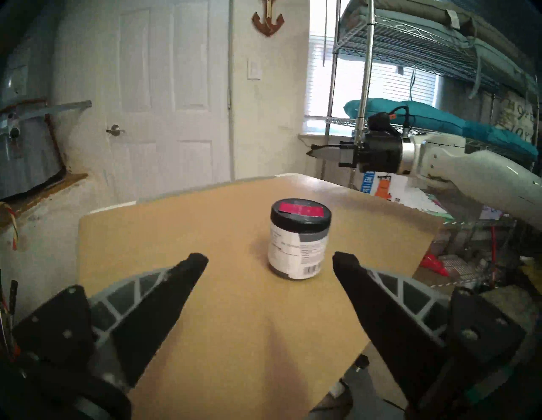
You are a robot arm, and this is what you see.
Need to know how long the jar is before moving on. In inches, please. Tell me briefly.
Measured end to end, the jar is approximately 3.9 inches.
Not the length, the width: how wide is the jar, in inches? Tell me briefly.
The true width of the jar is 2.6 inches.
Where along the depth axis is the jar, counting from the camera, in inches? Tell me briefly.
The camera sees the jar at a depth of 8.8 inches.
